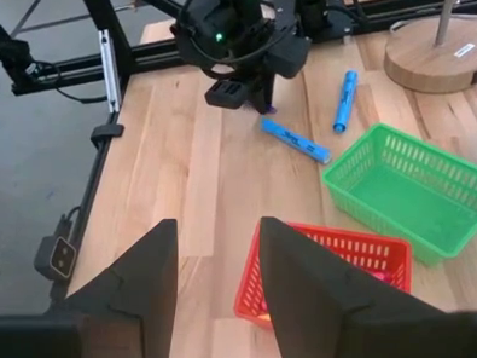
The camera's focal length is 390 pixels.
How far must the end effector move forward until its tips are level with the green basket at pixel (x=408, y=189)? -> 33.6 cm
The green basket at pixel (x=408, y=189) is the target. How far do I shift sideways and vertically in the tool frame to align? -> right: 26.2 cm and down: 13.5 cm
